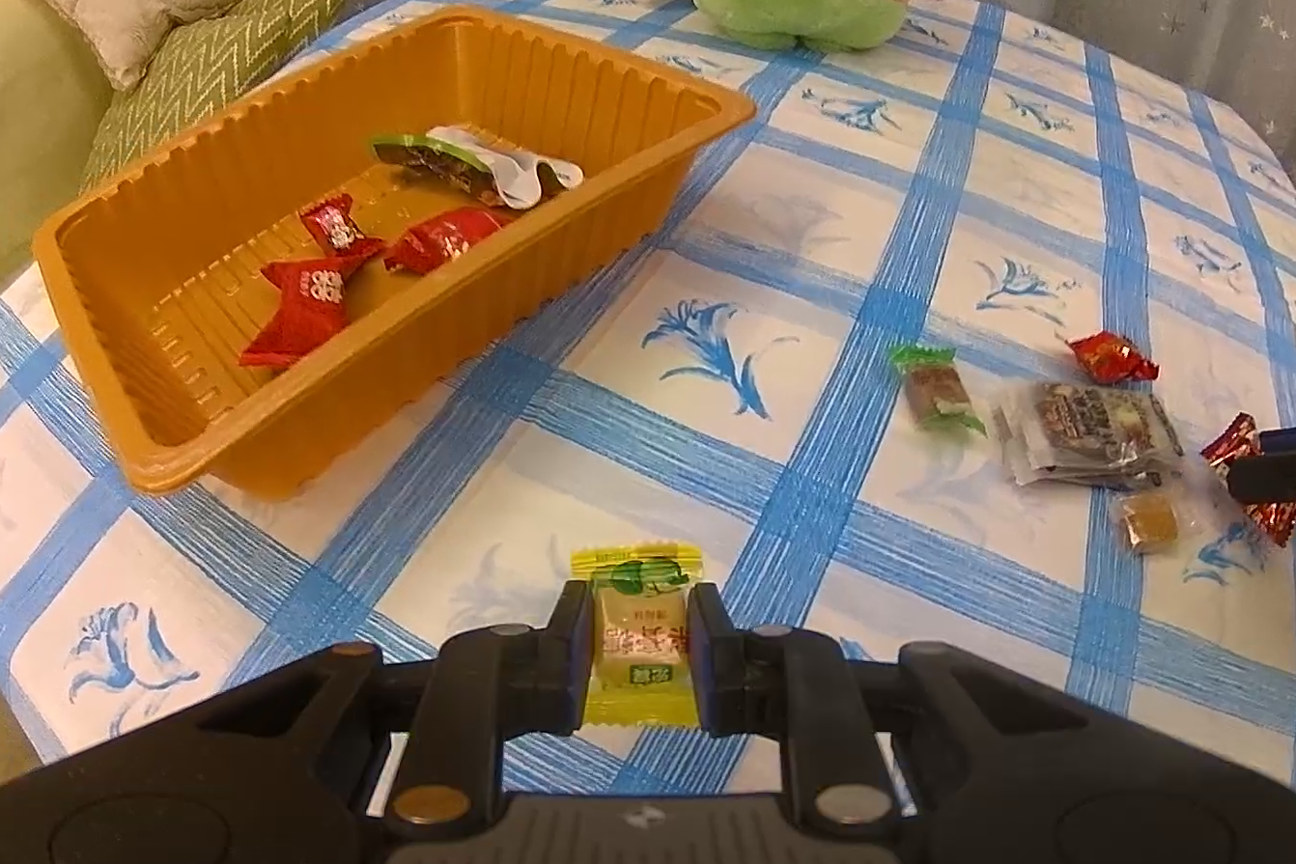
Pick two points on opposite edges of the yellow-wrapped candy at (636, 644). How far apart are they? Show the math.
Physical size ≈ 4.0 cm
Edge pixels: (636, 545), (636, 726)
Apparent size = 726 − 545 = 181 px
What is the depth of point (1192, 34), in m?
0.530
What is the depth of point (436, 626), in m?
0.210
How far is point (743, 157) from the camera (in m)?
0.370
